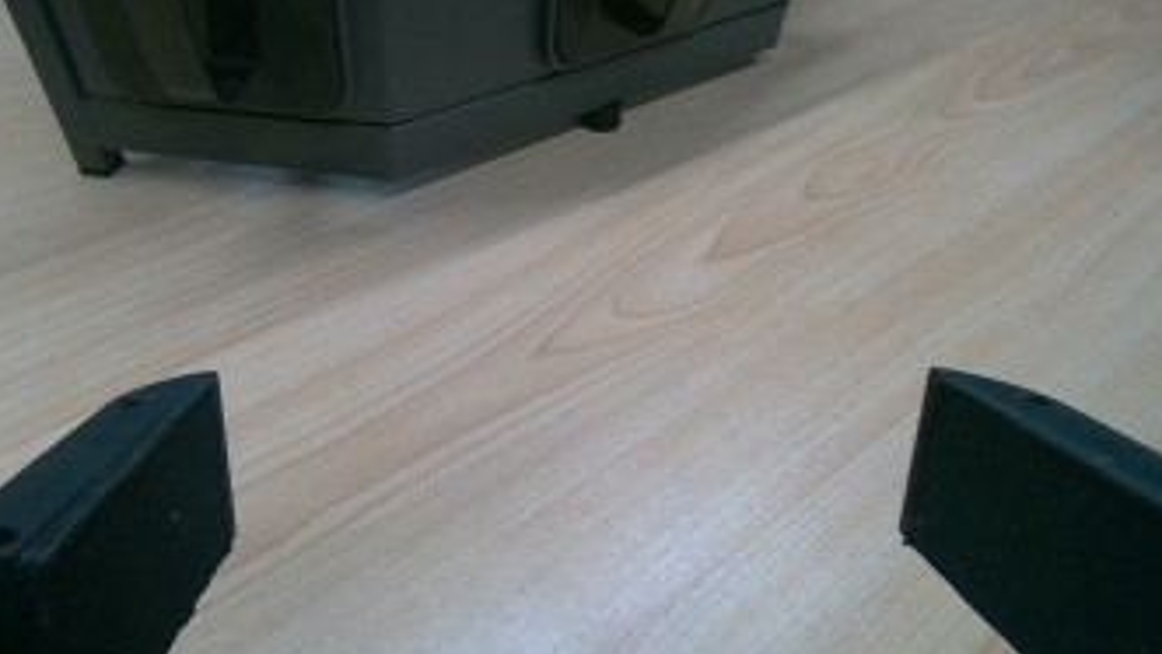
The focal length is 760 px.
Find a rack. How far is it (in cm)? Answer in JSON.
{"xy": [407, 43], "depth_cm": 21.8}
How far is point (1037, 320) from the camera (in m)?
0.219
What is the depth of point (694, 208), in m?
0.258
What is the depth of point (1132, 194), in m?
0.266
